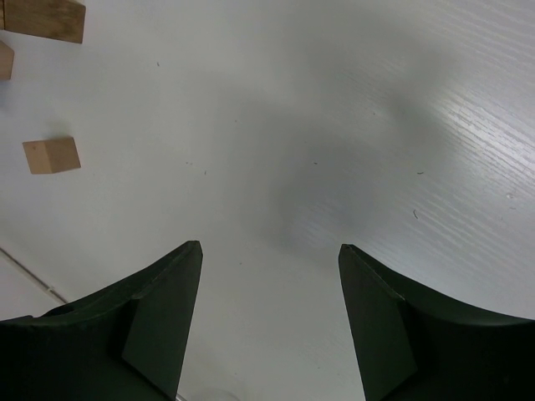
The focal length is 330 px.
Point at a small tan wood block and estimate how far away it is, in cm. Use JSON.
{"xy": [48, 156], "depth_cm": 28.8}
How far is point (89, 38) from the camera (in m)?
0.271
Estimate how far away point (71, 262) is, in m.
0.365
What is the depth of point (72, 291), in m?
0.381
